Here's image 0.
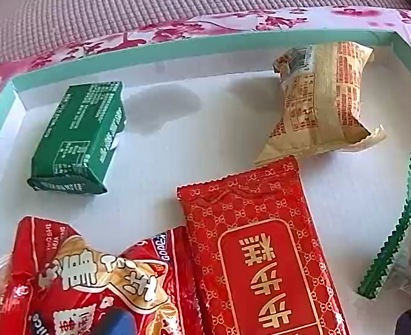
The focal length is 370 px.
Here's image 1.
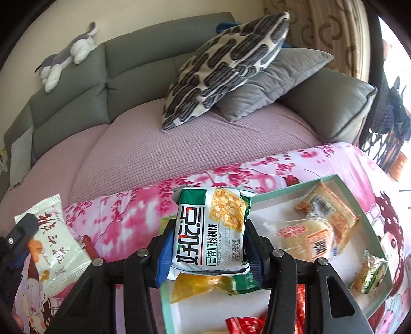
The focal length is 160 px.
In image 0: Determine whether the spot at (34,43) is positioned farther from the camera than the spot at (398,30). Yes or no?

Yes.

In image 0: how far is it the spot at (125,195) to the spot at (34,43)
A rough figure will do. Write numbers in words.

Two hundred seventy-three millimetres.

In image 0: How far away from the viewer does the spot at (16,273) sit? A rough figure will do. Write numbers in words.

One hundred thirty-one millimetres.

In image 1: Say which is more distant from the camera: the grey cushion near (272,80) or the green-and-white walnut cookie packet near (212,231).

The grey cushion.

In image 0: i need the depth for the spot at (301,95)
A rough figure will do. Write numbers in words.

One hundred eighty-one millimetres.

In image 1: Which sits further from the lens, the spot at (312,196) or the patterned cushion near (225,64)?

The patterned cushion near (225,64).

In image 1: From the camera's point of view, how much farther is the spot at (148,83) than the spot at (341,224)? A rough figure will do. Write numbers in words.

Four hundred seventy-nine millimetres.

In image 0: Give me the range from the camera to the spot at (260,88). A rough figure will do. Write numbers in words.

Two hundred forty-five millimetres.

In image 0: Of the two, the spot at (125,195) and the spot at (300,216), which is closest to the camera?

The spot at (300,216).

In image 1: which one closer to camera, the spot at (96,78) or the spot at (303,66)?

The spot at (303,66).

